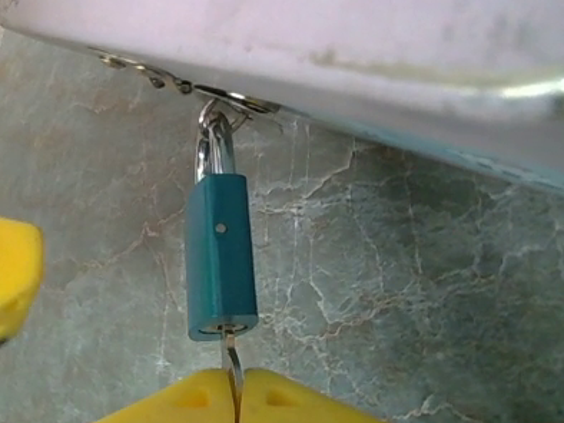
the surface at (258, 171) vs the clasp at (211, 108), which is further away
surface at (258, 171)

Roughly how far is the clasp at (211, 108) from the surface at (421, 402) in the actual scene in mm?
69

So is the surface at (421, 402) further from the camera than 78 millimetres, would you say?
yes

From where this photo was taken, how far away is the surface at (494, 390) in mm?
101

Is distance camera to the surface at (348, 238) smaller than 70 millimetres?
no

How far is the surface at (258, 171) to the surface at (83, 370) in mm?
129

